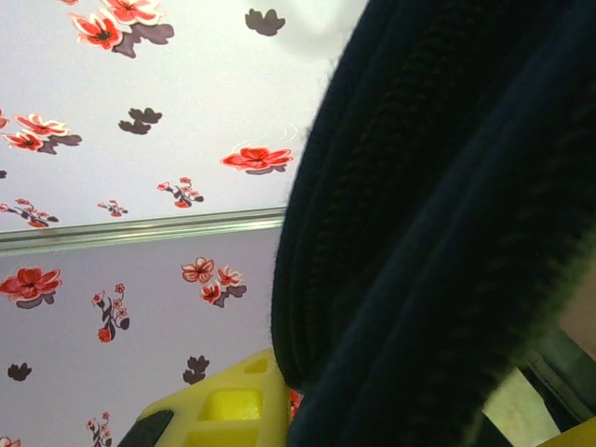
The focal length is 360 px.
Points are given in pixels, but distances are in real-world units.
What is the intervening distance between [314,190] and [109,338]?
77.5 cm

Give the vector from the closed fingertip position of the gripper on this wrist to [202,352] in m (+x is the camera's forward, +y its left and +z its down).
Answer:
(0.618, 0.195, 0.216)

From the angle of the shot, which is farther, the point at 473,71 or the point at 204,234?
the point at 204,234

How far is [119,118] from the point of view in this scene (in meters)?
0.494

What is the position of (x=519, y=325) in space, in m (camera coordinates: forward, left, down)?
(0.047, -0.028, 0.013)

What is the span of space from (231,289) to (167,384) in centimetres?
21.4

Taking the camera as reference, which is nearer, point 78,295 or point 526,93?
point 526,93

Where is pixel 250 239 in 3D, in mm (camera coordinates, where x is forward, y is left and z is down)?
(803, 112, 35)

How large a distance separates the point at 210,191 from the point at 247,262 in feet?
0.583

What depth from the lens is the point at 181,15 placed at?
1.206 feet

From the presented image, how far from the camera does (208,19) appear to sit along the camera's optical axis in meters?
0.376

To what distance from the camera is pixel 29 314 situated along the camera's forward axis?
709mm

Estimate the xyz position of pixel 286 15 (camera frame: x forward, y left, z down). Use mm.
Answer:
(383, 15, -222)

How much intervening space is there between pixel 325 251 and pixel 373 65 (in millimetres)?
36

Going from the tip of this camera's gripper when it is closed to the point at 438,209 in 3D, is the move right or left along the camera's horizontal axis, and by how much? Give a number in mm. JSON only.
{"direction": "right", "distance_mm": 18}

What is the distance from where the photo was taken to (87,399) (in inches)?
26.17

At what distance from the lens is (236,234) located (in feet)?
2.640

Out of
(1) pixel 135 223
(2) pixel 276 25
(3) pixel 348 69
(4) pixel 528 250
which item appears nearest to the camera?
(4) pixel 528 250

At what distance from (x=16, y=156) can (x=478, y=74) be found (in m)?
0.658

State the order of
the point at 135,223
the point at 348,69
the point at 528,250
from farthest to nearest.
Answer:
the point at 135,223 > the point at 348,69 > the point at 528,250

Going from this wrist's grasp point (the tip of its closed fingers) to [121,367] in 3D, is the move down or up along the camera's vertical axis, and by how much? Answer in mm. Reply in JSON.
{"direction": "down", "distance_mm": 238}

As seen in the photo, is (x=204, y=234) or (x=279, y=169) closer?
(x=279, y=169)

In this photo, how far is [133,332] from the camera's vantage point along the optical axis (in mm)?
714

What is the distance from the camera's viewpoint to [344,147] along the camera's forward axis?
0.068m

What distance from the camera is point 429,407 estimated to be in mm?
48

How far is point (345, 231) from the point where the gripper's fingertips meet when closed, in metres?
0.042

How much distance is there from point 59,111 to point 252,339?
50.8cm
